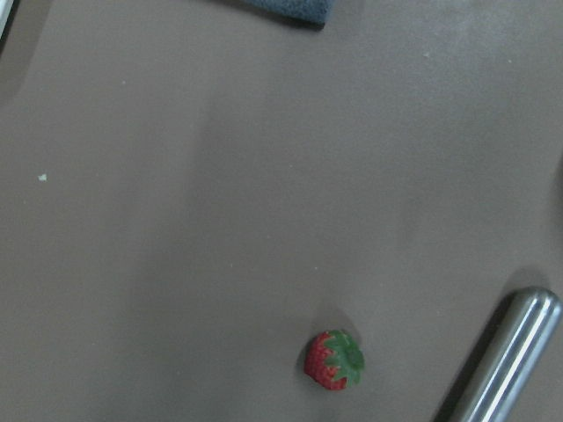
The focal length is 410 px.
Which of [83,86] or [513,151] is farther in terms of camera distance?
[83,86]

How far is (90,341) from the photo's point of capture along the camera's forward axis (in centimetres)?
26.0

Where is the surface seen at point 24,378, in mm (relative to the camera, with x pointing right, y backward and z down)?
(-169, -265, 111)

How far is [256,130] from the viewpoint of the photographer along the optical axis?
9.64 inches

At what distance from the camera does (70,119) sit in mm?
255

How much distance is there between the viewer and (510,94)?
23.1 cm

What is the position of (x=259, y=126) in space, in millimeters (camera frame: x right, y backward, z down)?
(-14, -245, -50)

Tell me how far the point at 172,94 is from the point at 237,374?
0.177 m

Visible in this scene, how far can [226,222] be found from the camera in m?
0.249

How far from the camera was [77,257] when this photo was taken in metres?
0.259

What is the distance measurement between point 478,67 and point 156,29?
19.2 centimetres

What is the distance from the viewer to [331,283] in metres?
0.244

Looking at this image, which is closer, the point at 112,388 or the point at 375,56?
the point at 375,56

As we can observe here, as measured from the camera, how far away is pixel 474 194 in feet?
0.770

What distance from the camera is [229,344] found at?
0.826 ft

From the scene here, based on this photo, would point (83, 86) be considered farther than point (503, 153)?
Yes

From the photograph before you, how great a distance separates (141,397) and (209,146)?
0.165 m

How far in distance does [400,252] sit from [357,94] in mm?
97

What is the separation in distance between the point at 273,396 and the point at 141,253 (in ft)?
0.395

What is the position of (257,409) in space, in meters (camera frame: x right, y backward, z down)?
(-0.016, -0.252, 0.124)

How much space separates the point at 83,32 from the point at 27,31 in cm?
3.7
